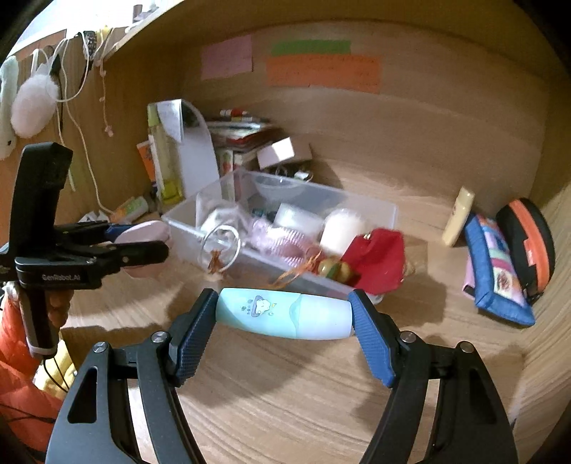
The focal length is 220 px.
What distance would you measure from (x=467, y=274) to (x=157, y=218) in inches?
21.23

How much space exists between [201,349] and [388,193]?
0.38 m

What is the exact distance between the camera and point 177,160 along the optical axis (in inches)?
15.65

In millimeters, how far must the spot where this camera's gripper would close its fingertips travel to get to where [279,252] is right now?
61

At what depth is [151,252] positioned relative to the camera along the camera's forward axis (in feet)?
0.50

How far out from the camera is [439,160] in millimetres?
273

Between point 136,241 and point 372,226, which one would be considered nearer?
point 136,241

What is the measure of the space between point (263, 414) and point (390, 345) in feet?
0.48

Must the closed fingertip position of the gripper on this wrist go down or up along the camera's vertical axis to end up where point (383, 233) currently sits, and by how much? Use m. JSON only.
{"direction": "up", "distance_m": 0.040}

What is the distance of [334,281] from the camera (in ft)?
0.57

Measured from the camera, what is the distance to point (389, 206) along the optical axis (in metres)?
0.26

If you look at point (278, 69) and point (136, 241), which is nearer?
point (136, 241)

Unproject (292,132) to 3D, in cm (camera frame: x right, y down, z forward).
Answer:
(2.0, -19.7, 38.2)

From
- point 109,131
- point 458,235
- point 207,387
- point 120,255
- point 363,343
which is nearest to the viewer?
point 363,343

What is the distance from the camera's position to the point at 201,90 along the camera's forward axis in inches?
16.16

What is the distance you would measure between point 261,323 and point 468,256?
34.6 centimetres

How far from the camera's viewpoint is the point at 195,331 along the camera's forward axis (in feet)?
0.27

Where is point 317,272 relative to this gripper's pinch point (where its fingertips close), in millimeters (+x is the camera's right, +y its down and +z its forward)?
(28, -8, 48)

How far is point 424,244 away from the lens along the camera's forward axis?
30.1 cm

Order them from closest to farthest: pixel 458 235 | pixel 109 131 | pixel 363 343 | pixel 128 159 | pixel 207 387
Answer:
pixel 363 343 < pixel 207 387 < pixel 458 235 < pixel 109 131 < pixel 128 159

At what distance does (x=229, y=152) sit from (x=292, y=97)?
152mm

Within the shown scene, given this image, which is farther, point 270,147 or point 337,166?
point 337,166

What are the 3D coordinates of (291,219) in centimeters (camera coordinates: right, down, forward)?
(1.2, -2.3, 28.2)

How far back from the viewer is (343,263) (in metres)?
0.18

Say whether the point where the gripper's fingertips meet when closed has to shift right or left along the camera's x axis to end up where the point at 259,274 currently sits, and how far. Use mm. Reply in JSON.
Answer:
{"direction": "left", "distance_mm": 22}

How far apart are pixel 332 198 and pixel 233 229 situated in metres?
0.15

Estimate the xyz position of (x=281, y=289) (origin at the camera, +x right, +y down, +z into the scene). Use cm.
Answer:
(-0.1, 5.0, 20.7)
